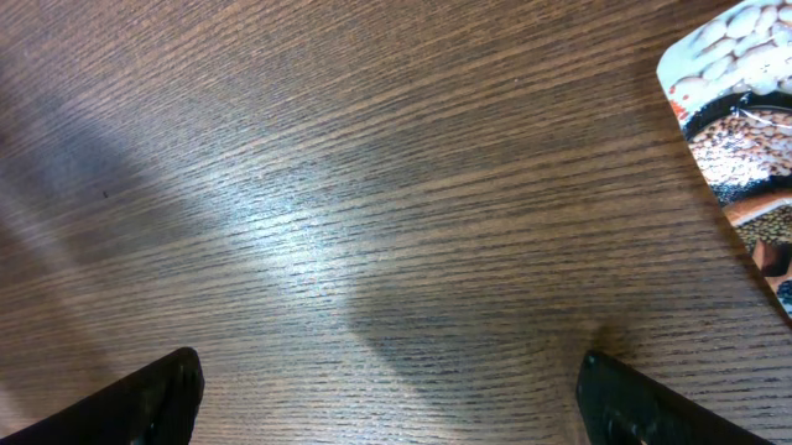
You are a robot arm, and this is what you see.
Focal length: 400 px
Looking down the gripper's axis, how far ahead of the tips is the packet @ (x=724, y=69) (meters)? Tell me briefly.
The packet @ (x=724, y=69) lies ahead of the gripper tips, along the gripper axis, by 0.009 m.
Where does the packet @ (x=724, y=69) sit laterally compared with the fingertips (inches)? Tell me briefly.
To be in line with the packet @ (x=724, y=69), the fingertips should slide 2.5 in right.
